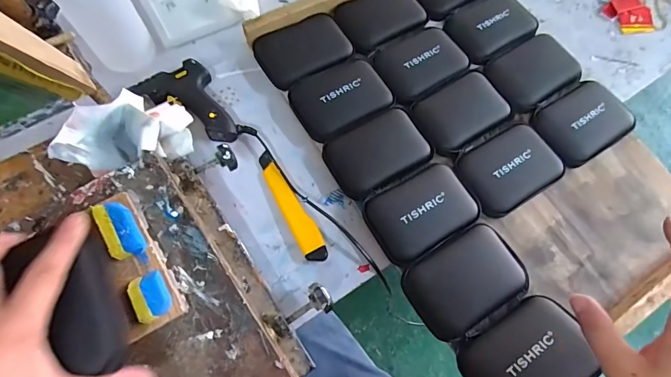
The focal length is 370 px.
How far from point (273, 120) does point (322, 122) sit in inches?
3.17

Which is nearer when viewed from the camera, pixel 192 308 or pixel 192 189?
pixel 192 308

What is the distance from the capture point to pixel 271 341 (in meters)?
0.360

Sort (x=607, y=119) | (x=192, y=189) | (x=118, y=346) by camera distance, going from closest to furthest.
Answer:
1. (x=118, y=346)
2. (x=192, y=189)
3. (x=607, y=119)

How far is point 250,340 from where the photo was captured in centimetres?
35.7

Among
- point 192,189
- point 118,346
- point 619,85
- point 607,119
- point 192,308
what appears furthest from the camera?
point 619,85

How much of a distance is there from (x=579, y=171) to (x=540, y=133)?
0.247 feet

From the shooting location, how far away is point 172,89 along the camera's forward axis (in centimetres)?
52.1

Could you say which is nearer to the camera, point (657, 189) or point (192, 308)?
point (192, 308)

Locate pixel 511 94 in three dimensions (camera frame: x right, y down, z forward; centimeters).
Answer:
(25.4, -13.5, 52.2)

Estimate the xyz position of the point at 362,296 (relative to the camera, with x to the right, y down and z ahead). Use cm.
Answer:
(7.9, 31.5, 106.1)

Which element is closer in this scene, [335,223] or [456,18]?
[335,223]

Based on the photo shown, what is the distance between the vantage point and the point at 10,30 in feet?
0.682

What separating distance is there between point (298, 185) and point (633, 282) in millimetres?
434

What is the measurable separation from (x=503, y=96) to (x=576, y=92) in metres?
0.110

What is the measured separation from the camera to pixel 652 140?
1289 millimetres

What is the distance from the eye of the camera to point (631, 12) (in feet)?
1.952

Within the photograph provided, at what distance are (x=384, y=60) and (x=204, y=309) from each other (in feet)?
1.326

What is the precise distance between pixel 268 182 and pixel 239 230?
0.072m

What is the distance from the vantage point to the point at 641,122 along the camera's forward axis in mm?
1315

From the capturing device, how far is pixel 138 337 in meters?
0.340

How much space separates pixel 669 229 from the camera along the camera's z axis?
0.276 metres

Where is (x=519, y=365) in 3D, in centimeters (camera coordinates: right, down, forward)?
(18.7, 18.0, 36.1)
